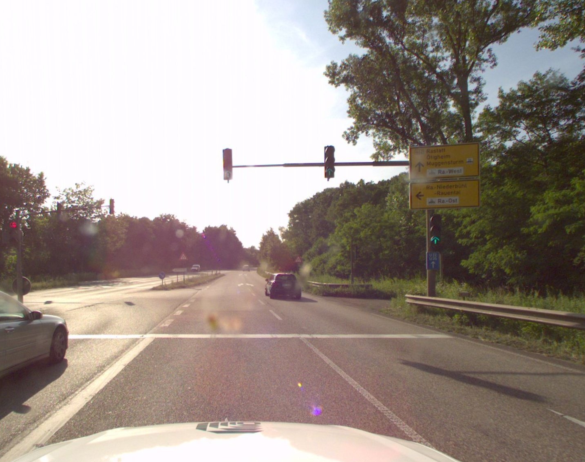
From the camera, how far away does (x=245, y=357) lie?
6806 mm

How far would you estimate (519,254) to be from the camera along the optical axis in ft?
86.4

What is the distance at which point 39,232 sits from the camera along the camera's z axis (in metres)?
45.2

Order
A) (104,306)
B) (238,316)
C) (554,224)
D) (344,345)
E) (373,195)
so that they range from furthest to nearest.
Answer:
1. (373,195)
2. (554,224)
3. (104,306)
4. (238,316)
5. (344,345)

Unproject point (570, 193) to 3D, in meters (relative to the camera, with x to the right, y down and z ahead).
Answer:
(14.08, -1.76, 23.82)

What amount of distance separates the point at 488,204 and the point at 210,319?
2567 centimetres

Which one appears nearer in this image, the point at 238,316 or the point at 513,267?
the point at 238,316

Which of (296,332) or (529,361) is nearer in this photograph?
(529,361)

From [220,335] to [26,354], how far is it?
466cm

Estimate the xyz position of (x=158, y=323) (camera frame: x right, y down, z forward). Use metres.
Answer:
(-3.99, 2.69, 11.04)

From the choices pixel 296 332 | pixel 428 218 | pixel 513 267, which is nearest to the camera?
pixel 296 332

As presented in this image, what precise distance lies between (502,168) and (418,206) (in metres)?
26.6

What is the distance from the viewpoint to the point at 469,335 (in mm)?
10058

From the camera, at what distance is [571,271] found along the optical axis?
2694cm

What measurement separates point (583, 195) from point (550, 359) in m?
19.1

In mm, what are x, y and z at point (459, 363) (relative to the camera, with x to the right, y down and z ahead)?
(2688, 2183, 6924)

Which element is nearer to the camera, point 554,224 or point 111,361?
point 111,361

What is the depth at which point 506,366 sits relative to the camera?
22.4 ft

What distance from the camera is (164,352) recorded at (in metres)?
6.98

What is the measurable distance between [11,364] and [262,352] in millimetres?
4169

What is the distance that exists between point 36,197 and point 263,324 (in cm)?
4233

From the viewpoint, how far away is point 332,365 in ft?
21.0

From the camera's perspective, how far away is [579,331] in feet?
26.8
